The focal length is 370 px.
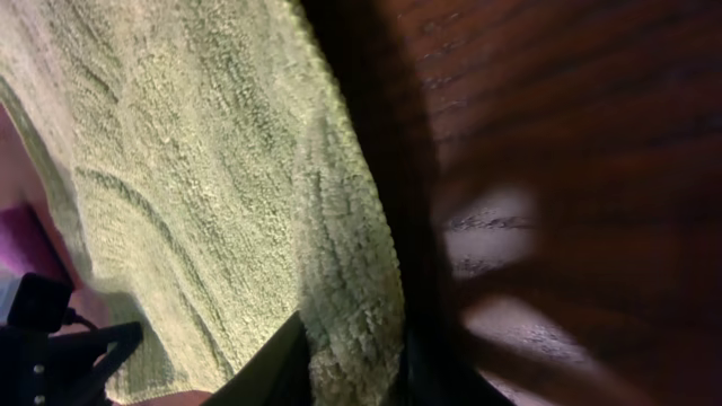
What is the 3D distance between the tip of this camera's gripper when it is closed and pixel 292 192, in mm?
42

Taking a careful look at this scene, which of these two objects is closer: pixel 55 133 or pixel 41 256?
pixel 55 133

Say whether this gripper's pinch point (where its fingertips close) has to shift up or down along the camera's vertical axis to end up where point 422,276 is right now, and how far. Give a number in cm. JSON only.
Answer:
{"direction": "up", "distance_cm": 1.7}

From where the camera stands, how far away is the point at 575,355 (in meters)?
0.069

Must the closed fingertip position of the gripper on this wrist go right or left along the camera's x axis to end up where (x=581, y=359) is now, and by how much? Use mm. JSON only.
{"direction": "right", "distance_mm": 43}

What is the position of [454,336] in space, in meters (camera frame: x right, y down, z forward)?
(0.023, 0.032, 0.087)

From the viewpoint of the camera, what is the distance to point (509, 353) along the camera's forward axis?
79 mm

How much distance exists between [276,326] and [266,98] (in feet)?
0.271

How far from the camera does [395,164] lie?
0.080m

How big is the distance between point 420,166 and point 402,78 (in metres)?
0.018

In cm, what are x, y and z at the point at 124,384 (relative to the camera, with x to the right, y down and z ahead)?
(-16.0, 12.5, 24.9)

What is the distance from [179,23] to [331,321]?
0.094 metres

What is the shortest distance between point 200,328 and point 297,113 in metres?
0.144

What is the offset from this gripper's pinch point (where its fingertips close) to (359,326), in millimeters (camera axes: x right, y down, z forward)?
(1, -8, -16)

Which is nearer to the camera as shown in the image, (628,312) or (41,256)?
(628,312)

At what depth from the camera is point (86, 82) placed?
0.163 m

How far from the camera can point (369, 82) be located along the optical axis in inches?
3.02

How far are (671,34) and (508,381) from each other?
0.235 feet

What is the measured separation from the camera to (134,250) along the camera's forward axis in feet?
0.677

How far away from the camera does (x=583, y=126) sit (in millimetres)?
55

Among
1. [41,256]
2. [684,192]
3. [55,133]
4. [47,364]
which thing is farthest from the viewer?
[41,256]

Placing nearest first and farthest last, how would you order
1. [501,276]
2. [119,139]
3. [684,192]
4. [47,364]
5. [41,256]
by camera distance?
[684,192] < [501,276] < [119,139] < [47,364] < [41,256]

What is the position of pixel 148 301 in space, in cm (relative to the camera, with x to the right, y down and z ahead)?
(-13.3, 6.4, 23.1)

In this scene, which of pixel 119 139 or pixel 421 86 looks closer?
pixel 421 86

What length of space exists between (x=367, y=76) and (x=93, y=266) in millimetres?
260

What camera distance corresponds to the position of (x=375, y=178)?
0.278ft

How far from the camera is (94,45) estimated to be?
0.146 m
